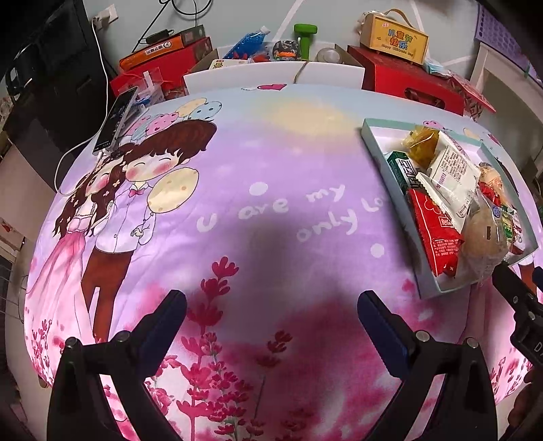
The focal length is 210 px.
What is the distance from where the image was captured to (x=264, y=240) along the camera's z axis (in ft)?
0.611

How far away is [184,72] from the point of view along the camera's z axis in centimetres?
41.8

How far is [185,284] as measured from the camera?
6.74 inches

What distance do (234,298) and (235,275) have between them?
1.9 cm

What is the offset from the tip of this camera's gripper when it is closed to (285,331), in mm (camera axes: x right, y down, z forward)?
(12, 41, 18)

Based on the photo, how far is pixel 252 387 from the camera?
0.128 m

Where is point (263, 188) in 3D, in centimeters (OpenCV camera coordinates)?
(-0.8, -4.7, 21.3)

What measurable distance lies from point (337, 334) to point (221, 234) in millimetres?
134

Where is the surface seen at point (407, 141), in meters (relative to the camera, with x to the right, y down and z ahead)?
(0.160, -0.107, 0.189)

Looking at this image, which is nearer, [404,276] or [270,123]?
[404,276]

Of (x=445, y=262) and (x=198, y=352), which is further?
(x=198, y=352)

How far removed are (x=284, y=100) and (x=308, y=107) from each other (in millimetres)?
45

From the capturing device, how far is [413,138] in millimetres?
180

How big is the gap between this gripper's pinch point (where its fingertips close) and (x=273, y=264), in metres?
0.046

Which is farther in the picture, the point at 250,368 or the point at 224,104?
the point at 224,104

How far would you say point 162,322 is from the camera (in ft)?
0.248

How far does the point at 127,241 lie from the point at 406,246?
0.968 ft

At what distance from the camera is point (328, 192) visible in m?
0.207

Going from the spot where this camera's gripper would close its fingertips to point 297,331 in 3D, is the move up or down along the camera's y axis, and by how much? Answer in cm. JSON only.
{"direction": "down", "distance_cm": 4.1}

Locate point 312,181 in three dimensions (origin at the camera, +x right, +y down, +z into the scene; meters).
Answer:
(0.045, -0.055, 0.214)

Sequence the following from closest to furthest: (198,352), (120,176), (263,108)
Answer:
(198,352), (120,176), (263,108)

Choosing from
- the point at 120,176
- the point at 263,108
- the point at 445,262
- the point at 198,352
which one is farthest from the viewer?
the point at 263,108

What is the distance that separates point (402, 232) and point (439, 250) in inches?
2.36

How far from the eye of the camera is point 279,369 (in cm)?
13.4

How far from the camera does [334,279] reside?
165mm

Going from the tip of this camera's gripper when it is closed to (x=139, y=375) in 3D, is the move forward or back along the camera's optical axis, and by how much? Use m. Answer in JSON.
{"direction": "back", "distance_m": 0.081}

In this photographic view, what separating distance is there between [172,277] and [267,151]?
17.8 cm
